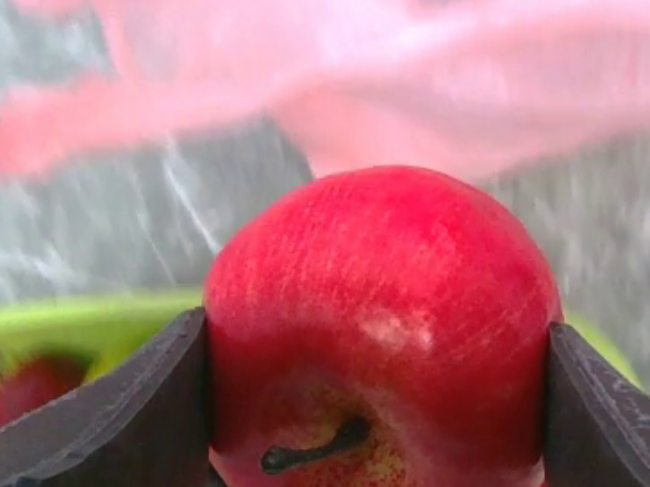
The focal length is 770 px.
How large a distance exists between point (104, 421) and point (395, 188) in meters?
0.062

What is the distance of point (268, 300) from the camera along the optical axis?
0.417 ft

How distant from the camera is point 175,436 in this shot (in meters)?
0.109

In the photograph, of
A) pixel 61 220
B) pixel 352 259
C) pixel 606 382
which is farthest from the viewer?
pixel 61 220

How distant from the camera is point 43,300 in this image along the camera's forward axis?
47.4 cm

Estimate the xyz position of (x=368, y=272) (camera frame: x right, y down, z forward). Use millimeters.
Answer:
(7, 5, 123)

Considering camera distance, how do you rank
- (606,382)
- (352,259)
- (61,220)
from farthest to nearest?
(61,220) → (352,259) → (606,382)

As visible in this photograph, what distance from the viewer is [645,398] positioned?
9.7 centimetres

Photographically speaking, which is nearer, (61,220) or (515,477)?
(515,477)

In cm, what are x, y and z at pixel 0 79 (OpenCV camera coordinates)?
(-21.2, -10.9, 53.8)

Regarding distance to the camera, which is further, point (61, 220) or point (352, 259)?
point (61, 220)

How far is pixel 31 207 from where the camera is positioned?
1.634 feet

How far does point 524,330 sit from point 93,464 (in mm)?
72

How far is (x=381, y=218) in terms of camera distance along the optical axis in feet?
0.418

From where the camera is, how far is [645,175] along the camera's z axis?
38.3 centimetres

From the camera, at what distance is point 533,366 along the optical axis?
0.414 ft

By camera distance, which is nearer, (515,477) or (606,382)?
(606,382)

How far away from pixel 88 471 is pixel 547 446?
7.5 cm

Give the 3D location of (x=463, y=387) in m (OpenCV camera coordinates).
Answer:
(0.022, 0.023, 0.120)

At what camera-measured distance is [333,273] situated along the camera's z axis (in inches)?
4.88

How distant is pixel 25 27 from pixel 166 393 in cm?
50.2

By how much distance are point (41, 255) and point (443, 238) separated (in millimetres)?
405

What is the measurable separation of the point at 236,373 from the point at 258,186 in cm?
32.8
